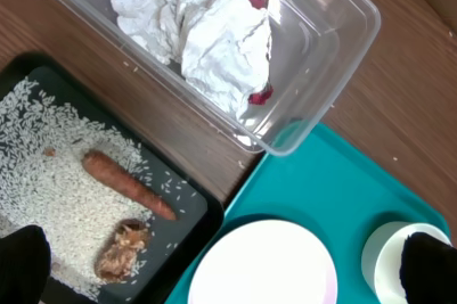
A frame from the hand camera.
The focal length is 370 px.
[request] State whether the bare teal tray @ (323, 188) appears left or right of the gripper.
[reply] My answer: right.
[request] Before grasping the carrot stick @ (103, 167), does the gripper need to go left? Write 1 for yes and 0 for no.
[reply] 1
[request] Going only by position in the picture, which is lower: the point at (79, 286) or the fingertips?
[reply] The point at (79, 286) is lower in the picture.
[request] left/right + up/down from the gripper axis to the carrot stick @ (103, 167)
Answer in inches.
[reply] Shift 5.1 inches left and 5.7 inches down.
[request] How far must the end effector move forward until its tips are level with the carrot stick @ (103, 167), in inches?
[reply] The carrot stick @ (103, 167): 9.8 inches.
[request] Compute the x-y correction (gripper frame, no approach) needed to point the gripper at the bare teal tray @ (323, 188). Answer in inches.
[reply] You'd move 4.8 inches right and 8.6 inches down.
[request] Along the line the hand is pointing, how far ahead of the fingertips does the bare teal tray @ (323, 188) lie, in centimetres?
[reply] It's 31.5 centimetres.
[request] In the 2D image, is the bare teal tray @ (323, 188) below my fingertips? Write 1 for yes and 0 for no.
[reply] 0.
